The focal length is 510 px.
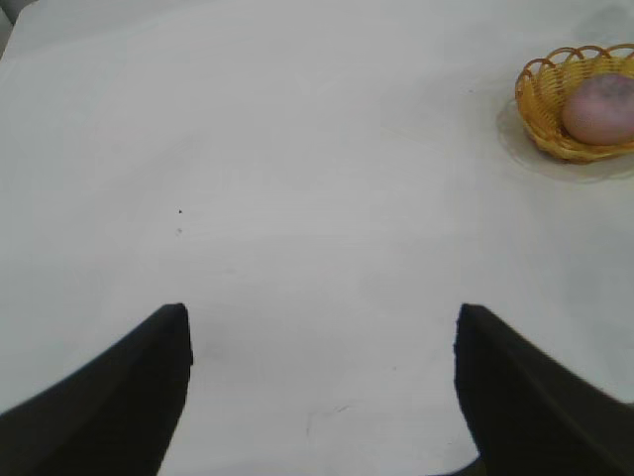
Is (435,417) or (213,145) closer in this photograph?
(435,417)

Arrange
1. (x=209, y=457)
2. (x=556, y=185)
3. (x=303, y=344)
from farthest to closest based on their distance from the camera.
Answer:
(x=556, y=185), (x=303, y=344), (x=209, y=457)

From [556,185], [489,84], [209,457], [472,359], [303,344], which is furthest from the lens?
[489,84]

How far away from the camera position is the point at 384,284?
1.287ft

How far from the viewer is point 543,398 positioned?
0.09 metres

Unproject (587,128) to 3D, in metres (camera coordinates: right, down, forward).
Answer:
(0.223, -0.082, 0.435)

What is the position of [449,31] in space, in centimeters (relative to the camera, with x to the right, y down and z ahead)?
(13.9, -21.5, 57.1)

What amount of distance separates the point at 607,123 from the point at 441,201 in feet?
0.49

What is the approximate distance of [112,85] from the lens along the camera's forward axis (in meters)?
0.53

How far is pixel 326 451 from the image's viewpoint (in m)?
0.33

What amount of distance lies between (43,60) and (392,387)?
0.50 meters

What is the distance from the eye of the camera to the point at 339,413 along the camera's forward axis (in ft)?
1.11

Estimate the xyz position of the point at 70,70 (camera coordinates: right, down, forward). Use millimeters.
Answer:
(-269, -164, 549)

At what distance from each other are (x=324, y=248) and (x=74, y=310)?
7.70 inches

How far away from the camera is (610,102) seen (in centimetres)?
42.2

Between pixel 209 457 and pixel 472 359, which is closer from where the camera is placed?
pixel 472 359

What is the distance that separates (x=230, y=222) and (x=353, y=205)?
4.12 inches

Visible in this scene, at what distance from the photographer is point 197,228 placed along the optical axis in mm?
427

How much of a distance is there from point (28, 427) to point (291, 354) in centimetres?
30.0

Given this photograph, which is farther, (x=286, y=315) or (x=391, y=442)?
(x=286, y=315)

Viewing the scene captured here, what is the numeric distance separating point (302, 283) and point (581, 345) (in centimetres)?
20.3

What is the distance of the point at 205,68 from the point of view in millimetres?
545

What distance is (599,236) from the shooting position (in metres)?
0.41
